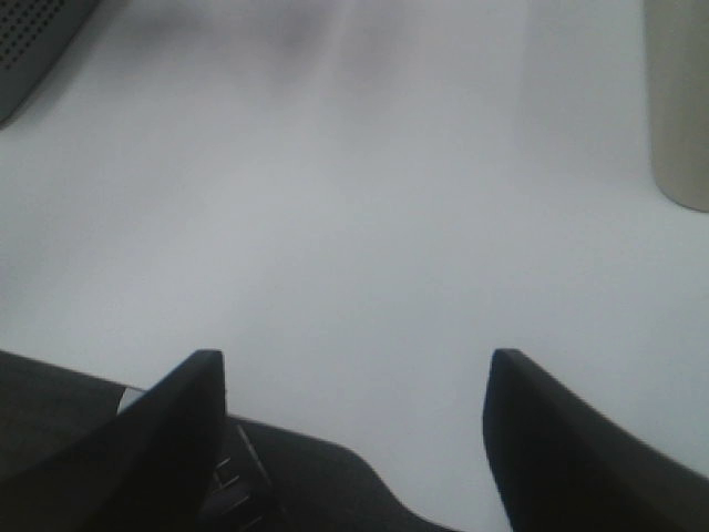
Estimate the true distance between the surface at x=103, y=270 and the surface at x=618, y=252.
35.4 cm.
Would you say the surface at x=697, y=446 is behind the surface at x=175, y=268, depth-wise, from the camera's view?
No.
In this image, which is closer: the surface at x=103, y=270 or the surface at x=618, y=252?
The surface at x=618, y=252.
